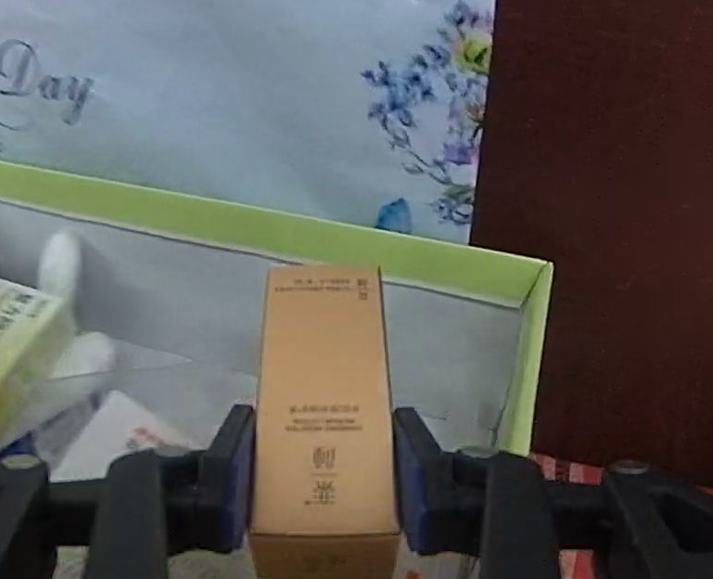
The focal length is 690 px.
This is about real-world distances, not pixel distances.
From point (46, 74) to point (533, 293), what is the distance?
213 mm

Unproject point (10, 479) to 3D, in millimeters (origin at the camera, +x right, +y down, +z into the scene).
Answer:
(-46, 26, 81)

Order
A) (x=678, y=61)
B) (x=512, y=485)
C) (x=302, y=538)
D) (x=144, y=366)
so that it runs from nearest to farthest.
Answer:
(x=512, y=485), (x=302, y=538), (x=678, y=61), (x=144, y=366)

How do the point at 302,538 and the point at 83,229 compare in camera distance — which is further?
the point at 83,229

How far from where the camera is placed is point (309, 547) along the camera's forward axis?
0.119 meters

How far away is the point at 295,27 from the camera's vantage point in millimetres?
222

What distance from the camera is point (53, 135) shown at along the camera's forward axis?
0.275 metres

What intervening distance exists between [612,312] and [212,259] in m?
0.154

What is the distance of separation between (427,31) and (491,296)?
3.68 inches

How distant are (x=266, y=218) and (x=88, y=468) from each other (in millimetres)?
113

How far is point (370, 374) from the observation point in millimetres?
144

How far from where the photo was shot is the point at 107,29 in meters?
0.241

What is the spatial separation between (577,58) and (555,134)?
0.027 m

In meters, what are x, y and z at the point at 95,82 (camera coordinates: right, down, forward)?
(-0.105, -0.083, 0.255)

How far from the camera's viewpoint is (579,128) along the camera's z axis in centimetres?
21.4

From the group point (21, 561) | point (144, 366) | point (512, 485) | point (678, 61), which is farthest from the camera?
point (144, 366)

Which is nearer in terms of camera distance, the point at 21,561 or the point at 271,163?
the point at 21,561

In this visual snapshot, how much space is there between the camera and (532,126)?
8.60 inches

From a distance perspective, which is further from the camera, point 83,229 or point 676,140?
point 83,229

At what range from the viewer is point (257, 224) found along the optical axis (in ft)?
0.828

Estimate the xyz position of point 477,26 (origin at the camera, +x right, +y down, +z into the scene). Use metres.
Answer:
(0.039, -0.083, 0.206)

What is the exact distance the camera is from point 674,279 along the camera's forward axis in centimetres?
23.0

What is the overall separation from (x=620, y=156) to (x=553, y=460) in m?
0.135
